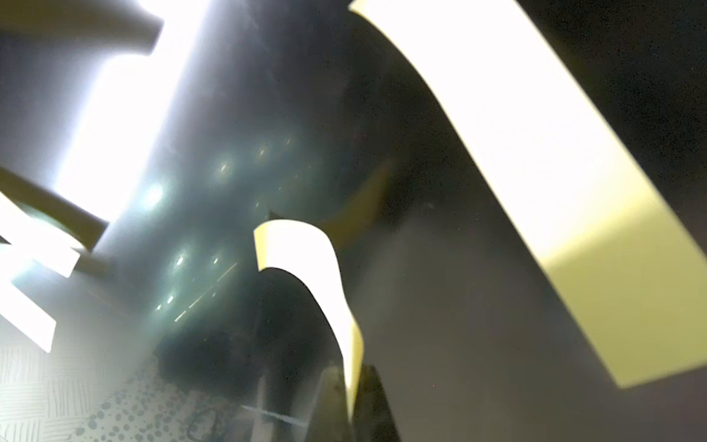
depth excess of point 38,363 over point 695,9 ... 15.2 cm
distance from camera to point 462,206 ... 9.4 cm
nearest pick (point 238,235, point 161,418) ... point 238,235
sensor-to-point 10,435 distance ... 31.7 cm
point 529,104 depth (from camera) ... 7.0 cm
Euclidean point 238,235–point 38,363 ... 17.1 cm
